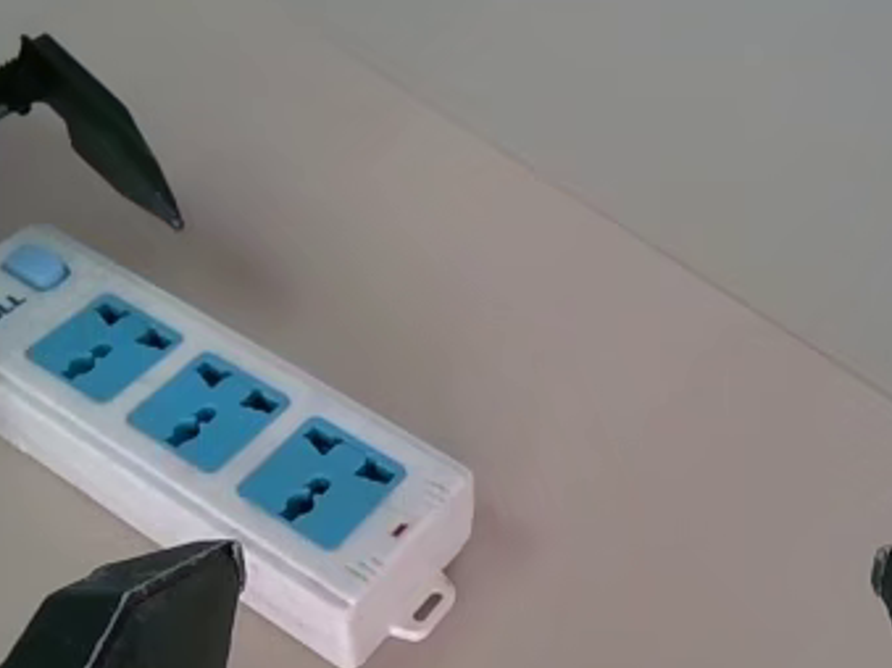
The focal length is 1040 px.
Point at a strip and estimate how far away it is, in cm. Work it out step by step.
Pixel: (190, 414)
Edge pixels: (141, 533), (257, 345)
Size in the image = √((257 - 141)² + (533 - 345)²) = 221 px
Physical size ≈ 6.3 cm
Distance from the camera = focal length · physical size / size in the image = 1040 · 6.3 / 221 = 29.6 cm
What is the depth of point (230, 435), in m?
0.283
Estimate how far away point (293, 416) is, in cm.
28.9
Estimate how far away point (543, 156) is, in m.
0.436
